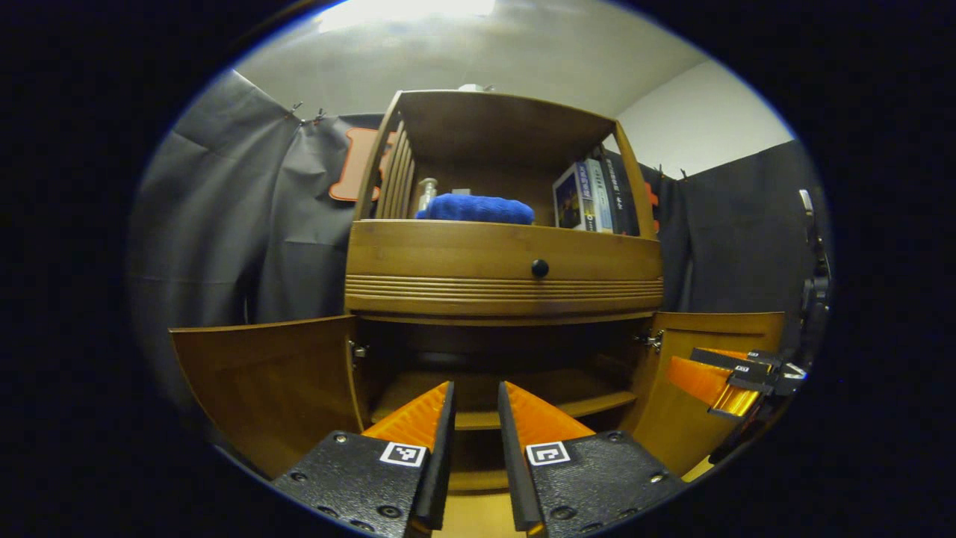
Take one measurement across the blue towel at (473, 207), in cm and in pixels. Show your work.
Real span: about 16.8 cm
Edges: (428, 205), (533, 211)
Apparent span = sqrt((533 - 428)^2 + (211 - 205)^2) = 105 px
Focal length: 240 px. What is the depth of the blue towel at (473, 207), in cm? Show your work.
Distance = focal length * real span / apparent span = 240 * 16.8 / 105 = 38.4 cm
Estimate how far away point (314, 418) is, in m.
0.17
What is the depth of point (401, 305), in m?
0.30
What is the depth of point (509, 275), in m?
0.32
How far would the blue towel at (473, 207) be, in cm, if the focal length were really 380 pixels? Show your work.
Distance = focal length * real span / apparent span = 380 * 16.8 / 105 = 60.8 cm
